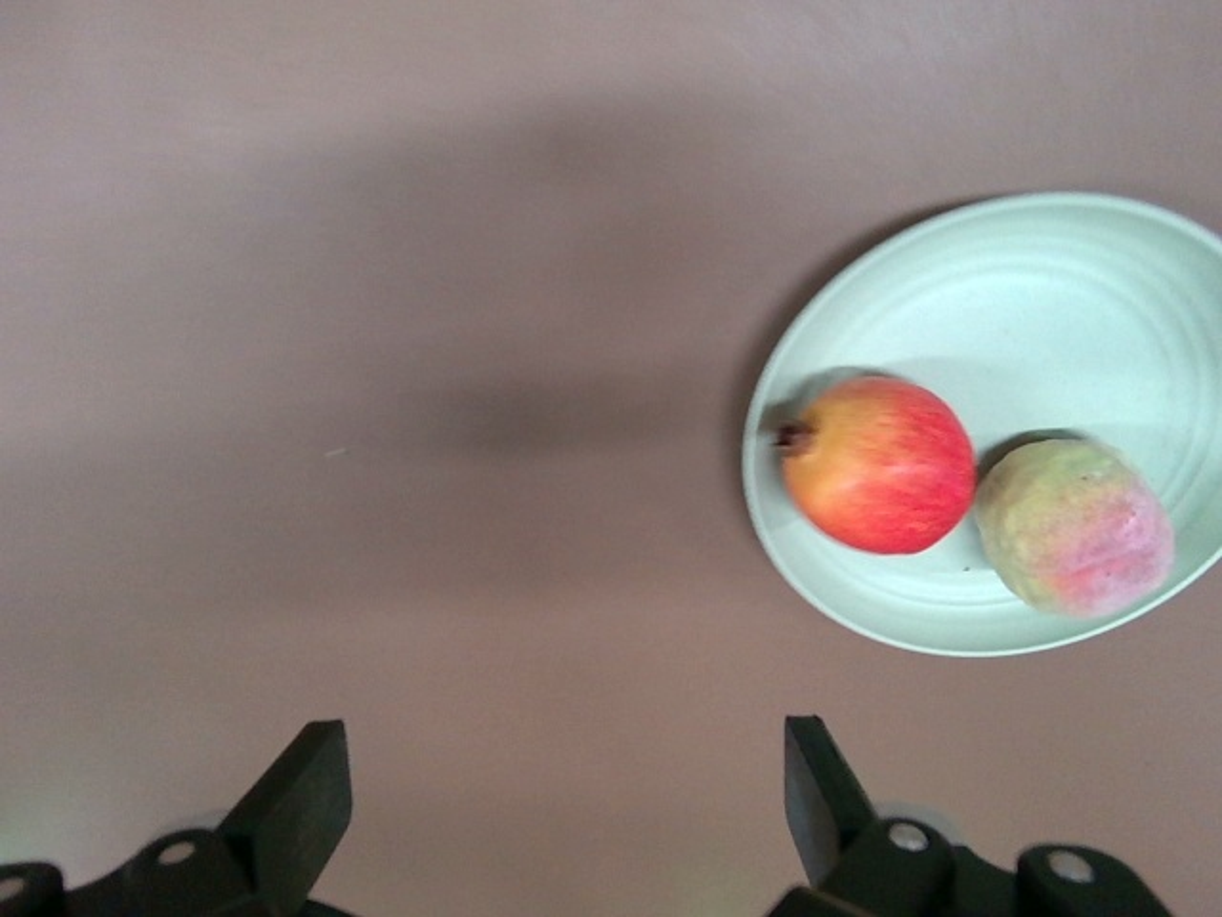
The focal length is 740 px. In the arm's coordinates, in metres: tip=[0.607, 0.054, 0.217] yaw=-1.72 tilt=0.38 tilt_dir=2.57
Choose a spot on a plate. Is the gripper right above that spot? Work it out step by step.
Plate: pixel (1070, 285)
Spot straight below the gripper: (662, 382)
Offset right in the image ≈ 0.173 m
Offset up in the image ≈ 0.053 m
Image right, in the arm's axes = (cos(yaw), sin(yaw)) = (cos(-1.72), sin(-1.72)) = (-0.149, -0.989)
Image up, in the arm's axes = (-sin(yaw), cos(yaw)) = (0.989, -0.149)
Move = offset right · image right + offset up · image up = 0.173 · (-0.149, -0.989) + 0.053 · (0.989, -0.149) = (0.027, -0.179) m
Goal = tip + move = (0.607, 0.054) + (0.027, -0.179) = (0.634, -0.125) m
Distance to move = √(0.027² + (-0.179)²) = 0.181 m
Lined up (within 0.02 m)? 0.181 ≥ 0.02, so no
